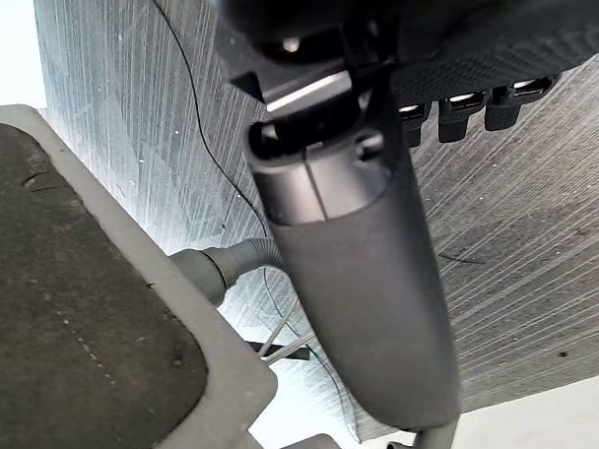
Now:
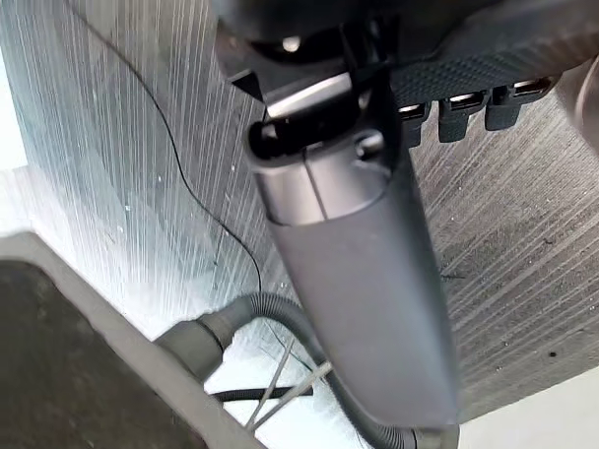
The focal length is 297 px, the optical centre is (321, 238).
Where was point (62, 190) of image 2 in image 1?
[78, 138]
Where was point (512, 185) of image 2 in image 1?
[553, 166]
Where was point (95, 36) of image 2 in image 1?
out of view
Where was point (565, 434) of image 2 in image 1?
[568, 436]
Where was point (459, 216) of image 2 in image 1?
[489, 195]
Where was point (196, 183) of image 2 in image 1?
[213, 140]
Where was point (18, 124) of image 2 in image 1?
[40, 63]
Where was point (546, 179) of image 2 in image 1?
[591, 162]
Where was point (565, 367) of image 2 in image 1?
[573, 369]
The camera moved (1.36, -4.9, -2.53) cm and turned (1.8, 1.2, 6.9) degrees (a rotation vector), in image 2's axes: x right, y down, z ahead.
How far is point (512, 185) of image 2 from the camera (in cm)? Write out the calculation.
Match in image 1: (553, 166)
Lens distortion: small
With the camera's turn undone = (553, 166) rotated by (-1.8, -1.2, -6.9) degrees = (532, 151)
Shift in y = 151 − 185 = -34 px
Pixels from centre = 151 − 238 = -87 px
Depth = (focal length × move down − pixels from centre × move ahead) / shift = (297 × (-4.9) − (-87) × (-2.53)) / (-34) = (-1455.3 − 220.11) / (-34) = -1675.41 / (-34) = 49.3 cm
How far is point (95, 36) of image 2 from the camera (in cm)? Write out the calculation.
Match in image 1: out of view, so can't triangulate
Estimated depth ≈ 75.7 cm
